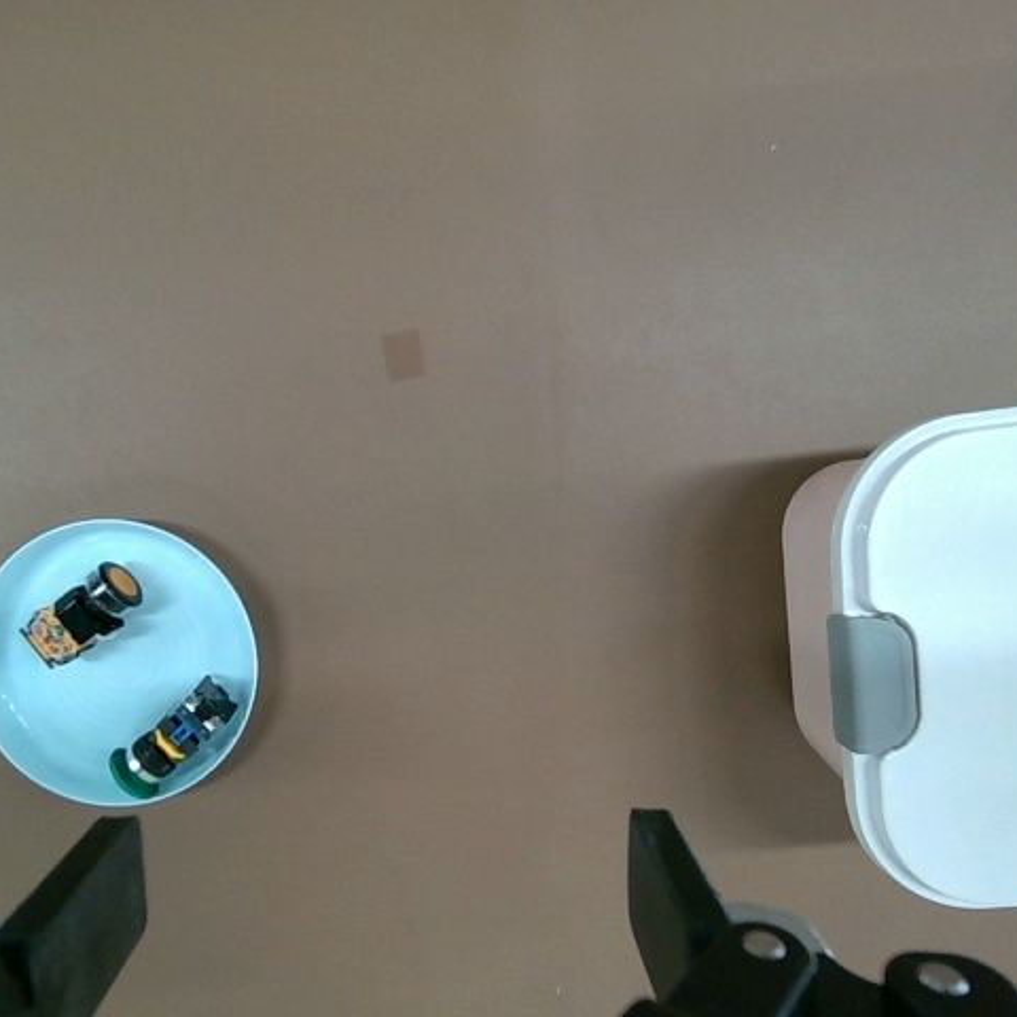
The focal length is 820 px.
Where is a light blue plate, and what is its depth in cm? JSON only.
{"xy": [58, 721], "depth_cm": 53.9}
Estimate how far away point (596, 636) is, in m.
0.531
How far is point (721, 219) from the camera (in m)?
0.511
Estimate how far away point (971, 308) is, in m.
0.513
